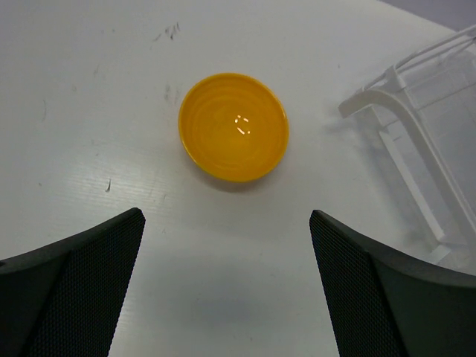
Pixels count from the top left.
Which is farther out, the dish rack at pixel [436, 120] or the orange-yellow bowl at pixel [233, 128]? The dish rack is more distant.
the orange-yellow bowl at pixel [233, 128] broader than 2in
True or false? True
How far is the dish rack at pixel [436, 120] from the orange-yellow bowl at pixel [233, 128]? Approximately 0.339m.
